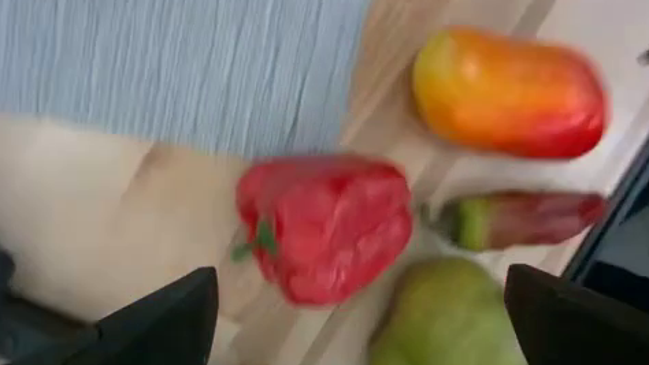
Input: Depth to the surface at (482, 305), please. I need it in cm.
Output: 22.2 centimeters
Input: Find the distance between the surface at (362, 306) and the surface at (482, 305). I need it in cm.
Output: 7.5 centimeters
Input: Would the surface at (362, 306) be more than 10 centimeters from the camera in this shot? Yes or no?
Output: yes
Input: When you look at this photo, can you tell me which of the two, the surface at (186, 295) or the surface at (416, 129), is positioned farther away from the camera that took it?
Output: the surface at (416, 129)
